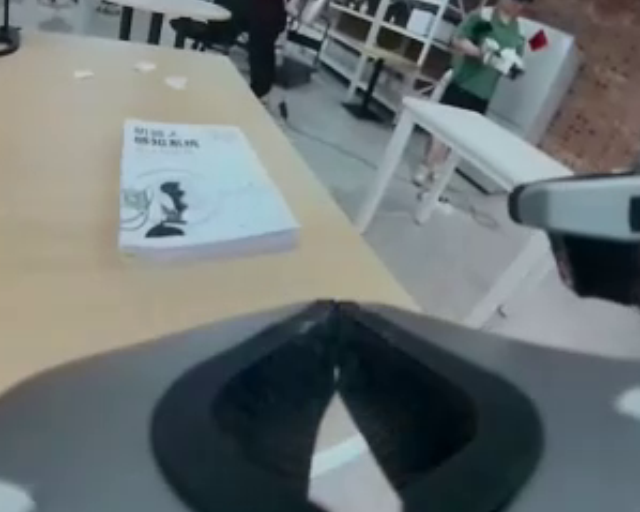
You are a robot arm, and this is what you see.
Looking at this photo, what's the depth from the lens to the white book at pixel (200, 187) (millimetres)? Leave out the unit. 382
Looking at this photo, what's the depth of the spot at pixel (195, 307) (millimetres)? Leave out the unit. 301
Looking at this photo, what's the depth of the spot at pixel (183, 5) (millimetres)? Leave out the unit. 1484
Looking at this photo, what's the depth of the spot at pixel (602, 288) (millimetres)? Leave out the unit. 174
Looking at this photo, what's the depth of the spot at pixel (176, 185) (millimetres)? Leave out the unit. 371
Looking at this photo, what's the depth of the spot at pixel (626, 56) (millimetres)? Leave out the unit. 1729
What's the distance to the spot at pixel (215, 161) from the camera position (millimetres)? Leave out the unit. 428
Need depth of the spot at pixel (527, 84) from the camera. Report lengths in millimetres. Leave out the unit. 2008
